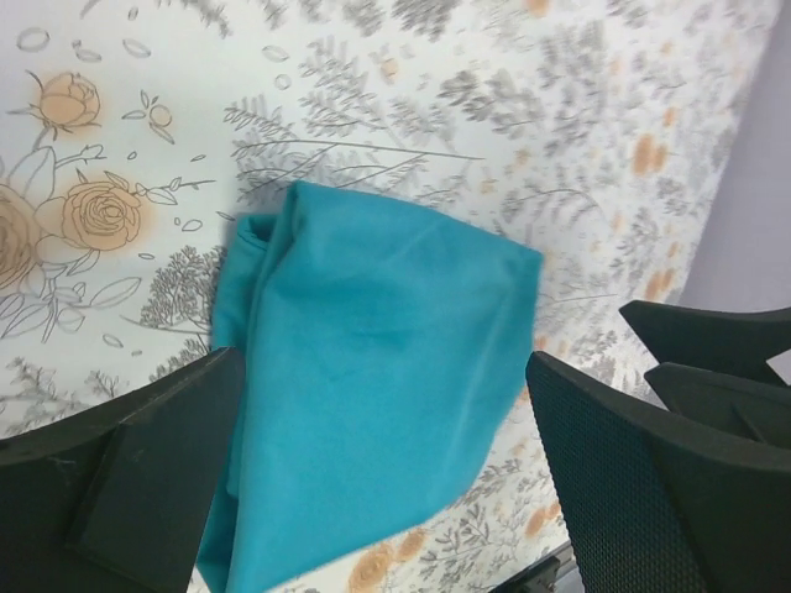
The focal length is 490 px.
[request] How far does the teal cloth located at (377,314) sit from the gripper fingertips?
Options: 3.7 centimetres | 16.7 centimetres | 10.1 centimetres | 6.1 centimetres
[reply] 10.1 centimetres
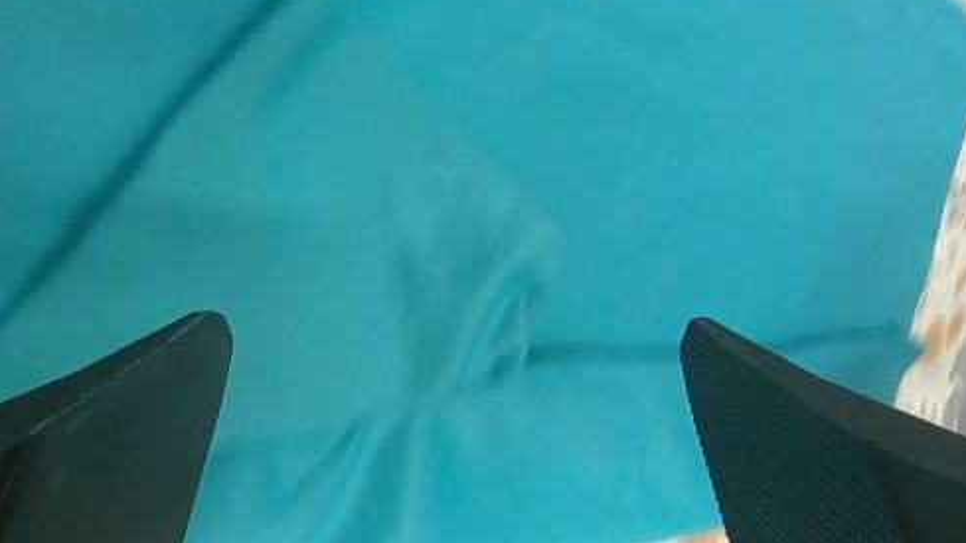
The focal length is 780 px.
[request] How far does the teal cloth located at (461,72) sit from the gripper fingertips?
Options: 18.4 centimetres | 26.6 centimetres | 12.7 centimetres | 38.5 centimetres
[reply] 12.7 centimetres
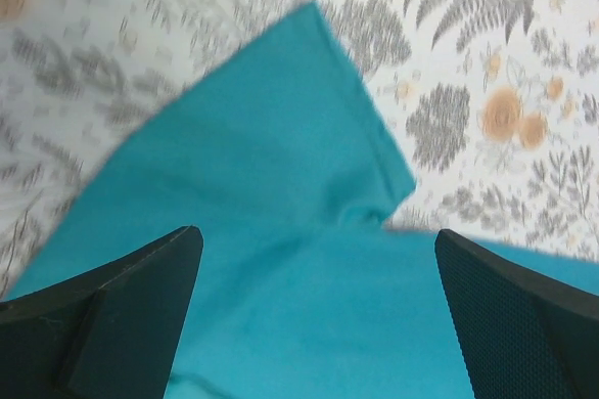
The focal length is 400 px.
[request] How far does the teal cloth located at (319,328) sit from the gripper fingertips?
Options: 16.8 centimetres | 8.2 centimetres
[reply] 16.8 centimetres
